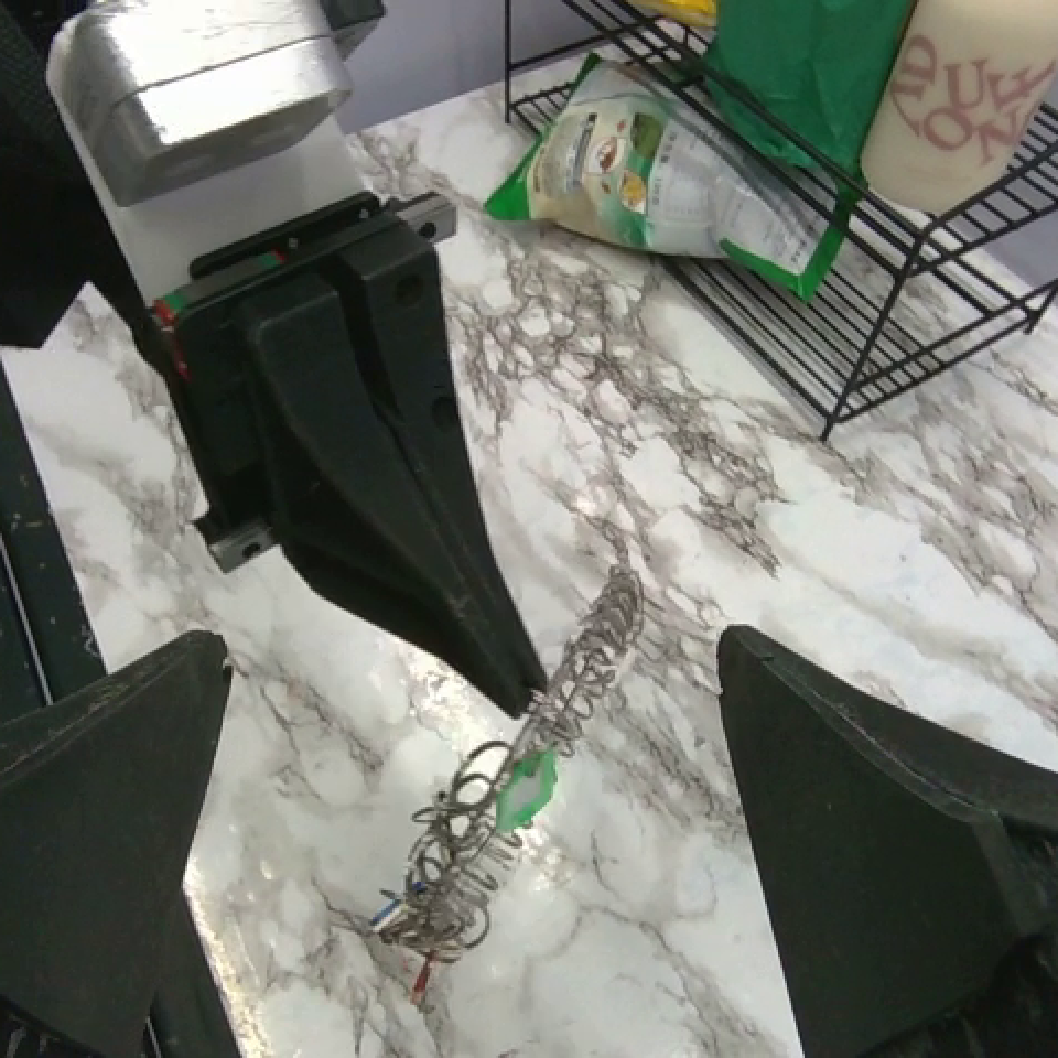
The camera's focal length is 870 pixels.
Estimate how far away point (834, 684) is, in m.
0.113
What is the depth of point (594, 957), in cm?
42.1
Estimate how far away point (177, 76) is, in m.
0.140
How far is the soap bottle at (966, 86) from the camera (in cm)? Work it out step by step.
Physical size ≈ 7.5 cm
Edges: (901, 54), (1031, 119)
Size in the image = √((1031 - 901)² + (119 - 54)²) = 145 px
Depth = focal length × physical size / size in the image = 870 × 7.5 / 145 = 45.0 cm
